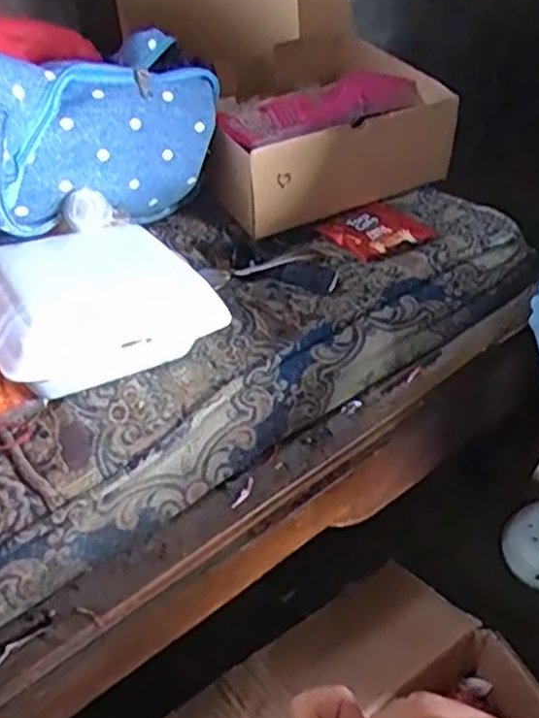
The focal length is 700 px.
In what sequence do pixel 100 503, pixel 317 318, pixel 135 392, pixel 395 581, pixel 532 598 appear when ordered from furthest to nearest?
pixel 532 598 > pixel 395 581 > pixel 317 318 > pixel 135 392 > pixel 100 503

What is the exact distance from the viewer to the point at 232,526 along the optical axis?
21.29 inches

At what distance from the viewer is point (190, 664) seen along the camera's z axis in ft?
2.494

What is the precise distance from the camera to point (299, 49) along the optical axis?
92.7 cm

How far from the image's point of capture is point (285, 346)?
1.979 ft

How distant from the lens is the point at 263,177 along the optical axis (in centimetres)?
69.5

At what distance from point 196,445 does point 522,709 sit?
376mm

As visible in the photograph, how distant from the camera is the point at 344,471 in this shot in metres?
0.613

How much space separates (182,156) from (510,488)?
0.565 m

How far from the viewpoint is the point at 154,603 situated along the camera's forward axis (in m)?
0.527

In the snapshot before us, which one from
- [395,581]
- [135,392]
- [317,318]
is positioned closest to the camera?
[135,392]

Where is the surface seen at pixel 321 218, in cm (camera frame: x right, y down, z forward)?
(5.8, -15.6, 77.0)

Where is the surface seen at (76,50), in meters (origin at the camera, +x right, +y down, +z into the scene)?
(-0.249, -0.397, 0.878)

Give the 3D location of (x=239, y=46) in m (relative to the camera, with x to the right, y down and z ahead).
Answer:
(-0.045, -0.471, 1.027)

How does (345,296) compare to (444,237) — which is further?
(444,237)

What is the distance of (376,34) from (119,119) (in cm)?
76.1

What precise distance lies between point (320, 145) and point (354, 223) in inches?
3.60

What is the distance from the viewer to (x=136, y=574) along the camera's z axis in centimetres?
52.5

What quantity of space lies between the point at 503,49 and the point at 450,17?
0.650 ft

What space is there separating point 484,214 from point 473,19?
807 mm

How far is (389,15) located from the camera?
48.34 inches

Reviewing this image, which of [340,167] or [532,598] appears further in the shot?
[532,598]
